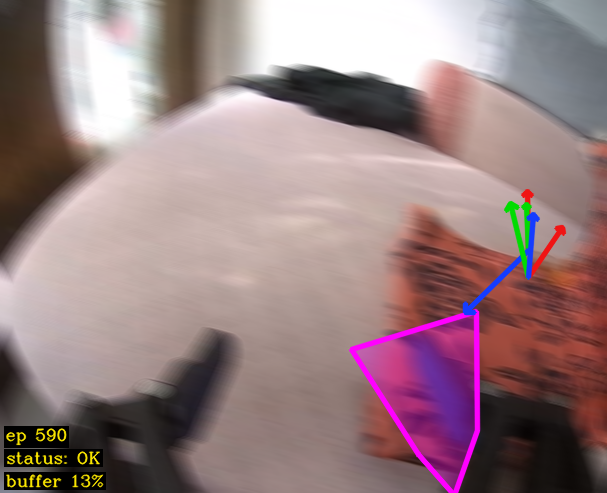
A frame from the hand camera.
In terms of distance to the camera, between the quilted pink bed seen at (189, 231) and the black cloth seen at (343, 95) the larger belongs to the black cloth.
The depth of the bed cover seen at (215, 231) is 0.277 metres.
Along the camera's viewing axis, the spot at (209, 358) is 0.087 metres out.
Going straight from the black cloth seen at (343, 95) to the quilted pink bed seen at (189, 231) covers 0.426 metres.
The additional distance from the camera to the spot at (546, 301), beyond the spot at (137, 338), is 0.034 metres.
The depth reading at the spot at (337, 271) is 0.256 metres.
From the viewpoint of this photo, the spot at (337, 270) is 0.256 metres away.
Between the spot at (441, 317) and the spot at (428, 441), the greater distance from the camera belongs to the spot at (441, 317).
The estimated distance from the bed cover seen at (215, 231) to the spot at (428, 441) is 0.269 metres.
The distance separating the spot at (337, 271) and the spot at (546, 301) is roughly 0.260 metres.
